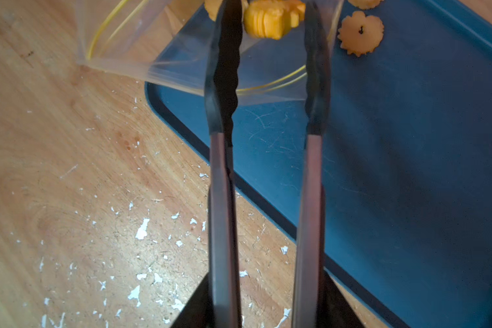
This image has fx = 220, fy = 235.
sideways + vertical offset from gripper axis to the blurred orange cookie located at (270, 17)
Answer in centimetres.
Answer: Right 0.1 centimetres / up 9.8 centimetres.
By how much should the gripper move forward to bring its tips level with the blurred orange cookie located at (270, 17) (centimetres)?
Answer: Approximately 7.6 centimetres.
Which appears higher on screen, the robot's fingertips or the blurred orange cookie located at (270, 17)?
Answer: The blurred orange cookie located at (270, 17).
